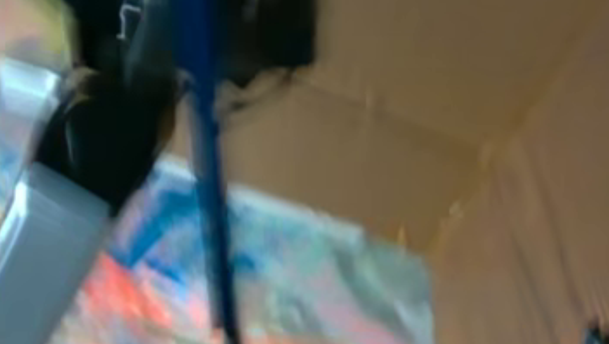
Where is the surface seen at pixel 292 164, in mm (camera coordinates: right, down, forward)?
(-19, -11, 844)

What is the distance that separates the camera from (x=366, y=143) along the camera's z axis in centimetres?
80.5

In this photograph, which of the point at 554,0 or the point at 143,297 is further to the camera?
the point at 143,297

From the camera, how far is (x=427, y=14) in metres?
0.689

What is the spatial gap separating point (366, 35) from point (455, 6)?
0.109 meters

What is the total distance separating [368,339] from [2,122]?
2.456ft

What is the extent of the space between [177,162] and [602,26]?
0.594 meters

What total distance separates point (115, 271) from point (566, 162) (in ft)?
2.633

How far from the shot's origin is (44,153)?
284 millimetres

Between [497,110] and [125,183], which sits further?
[497,110]

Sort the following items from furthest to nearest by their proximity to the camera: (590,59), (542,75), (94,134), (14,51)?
(14,51)
(542,75)
(590,59)
(94,134)

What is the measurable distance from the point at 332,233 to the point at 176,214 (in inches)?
10.41

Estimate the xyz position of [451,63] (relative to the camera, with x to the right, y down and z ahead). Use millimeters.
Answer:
(184, -135, 719)

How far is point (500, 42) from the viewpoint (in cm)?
69.5

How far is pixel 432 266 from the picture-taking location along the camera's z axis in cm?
85.2

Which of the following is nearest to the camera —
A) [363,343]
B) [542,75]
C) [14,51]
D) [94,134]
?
[94,134]

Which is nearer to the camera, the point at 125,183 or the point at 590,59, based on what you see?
the point at 125,183

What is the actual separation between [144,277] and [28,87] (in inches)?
16.12

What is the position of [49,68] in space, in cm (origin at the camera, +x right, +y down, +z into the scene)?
(-37.0, -14.9, 80.2)

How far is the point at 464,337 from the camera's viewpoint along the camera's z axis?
682mm

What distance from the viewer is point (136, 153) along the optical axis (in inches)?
11.29

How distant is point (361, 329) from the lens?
3.471 feet

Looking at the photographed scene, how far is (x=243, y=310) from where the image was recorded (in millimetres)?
1068
